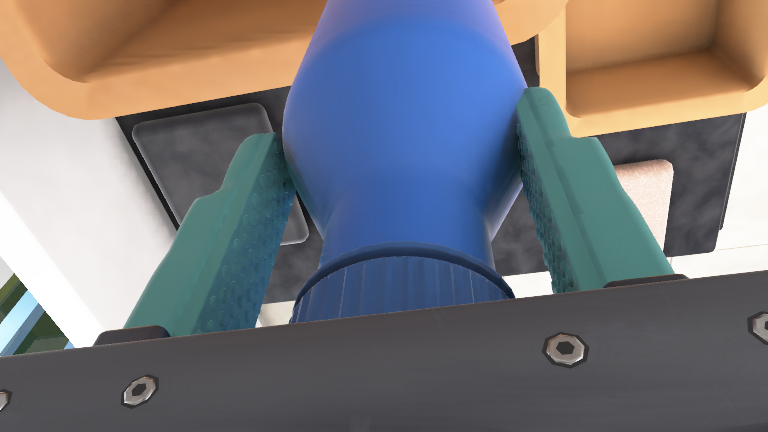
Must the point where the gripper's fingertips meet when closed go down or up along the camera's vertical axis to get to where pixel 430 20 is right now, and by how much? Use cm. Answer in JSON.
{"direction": "up", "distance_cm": 2.7}

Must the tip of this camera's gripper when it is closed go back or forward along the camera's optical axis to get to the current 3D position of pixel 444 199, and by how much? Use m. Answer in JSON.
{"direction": "back", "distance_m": 0.047}

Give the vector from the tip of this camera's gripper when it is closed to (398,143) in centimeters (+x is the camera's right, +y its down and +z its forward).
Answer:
(0.0, 0.5, -3.8)

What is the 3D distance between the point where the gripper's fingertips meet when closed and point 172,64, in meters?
0.315

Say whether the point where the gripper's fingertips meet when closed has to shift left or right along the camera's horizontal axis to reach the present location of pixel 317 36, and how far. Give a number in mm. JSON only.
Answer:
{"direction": "left", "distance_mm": 22}

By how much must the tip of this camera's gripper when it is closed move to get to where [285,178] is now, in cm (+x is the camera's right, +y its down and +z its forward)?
(-3.1, 1.0, 0.1)

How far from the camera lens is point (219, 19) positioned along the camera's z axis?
47.8cm

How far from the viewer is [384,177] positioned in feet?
0.358

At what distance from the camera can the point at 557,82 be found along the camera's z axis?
52.4 centimetres

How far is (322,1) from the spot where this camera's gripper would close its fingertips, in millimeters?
348

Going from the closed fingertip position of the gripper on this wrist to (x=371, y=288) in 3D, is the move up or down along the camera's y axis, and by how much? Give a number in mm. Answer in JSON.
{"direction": "down", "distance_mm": 31}

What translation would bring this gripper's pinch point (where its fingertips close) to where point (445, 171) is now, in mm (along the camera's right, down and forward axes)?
(9, 11, -40)

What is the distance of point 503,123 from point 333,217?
0.047 metres

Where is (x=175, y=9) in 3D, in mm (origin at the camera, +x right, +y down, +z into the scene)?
(-212, -210, 550)

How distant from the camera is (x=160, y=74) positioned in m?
0.409

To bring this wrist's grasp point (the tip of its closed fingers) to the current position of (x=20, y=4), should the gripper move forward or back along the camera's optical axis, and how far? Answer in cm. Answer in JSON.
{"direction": "forward", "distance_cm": 23.5}

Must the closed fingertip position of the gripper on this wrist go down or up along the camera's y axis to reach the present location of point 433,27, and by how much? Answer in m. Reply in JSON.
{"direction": "up", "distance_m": 0.025}

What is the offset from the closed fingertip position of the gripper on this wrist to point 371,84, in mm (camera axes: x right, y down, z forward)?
(-6, -9, -28)

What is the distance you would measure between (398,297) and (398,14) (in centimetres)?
8.4

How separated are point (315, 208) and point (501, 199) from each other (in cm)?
4.3
